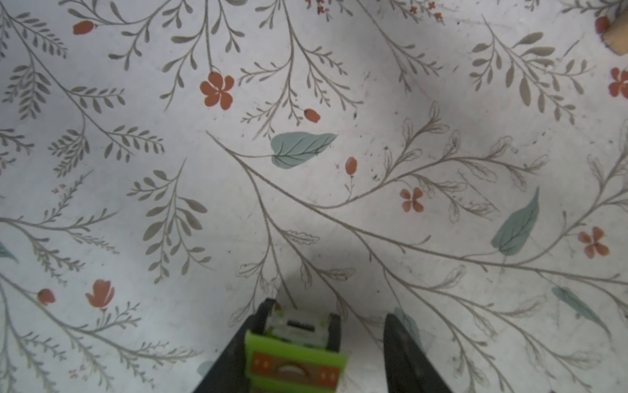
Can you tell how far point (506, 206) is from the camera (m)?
Around 0.118 m.

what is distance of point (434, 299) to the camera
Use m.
0.115 m, roughly.

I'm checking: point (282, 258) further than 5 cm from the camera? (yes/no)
Yes.

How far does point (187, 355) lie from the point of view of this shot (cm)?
Point (187, 355) sits about 11.6 cm away.

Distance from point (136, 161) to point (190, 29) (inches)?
I get 2.7 in.

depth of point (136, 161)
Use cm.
12.5 cm or so.

